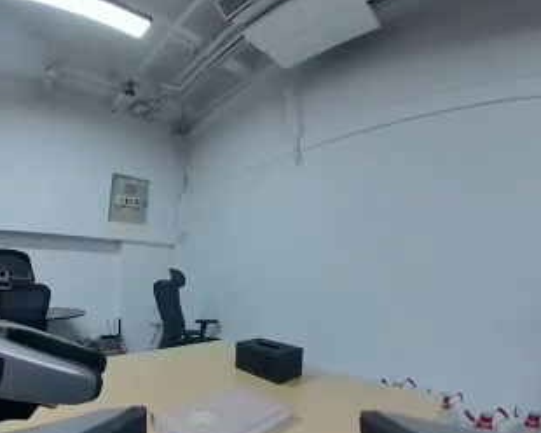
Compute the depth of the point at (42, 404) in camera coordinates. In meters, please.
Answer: Roughly 0.11m.
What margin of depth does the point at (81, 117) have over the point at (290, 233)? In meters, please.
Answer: 0.45m farther.
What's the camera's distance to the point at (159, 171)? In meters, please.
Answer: Somewhere near 3.20m.
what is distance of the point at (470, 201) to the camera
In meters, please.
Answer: Depth: 1.32m.
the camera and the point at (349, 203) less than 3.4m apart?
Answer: Yes.
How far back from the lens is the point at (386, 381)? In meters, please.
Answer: 1.33m, roughly.
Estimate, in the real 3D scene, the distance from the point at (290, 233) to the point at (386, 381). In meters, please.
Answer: About 1.28m apart.
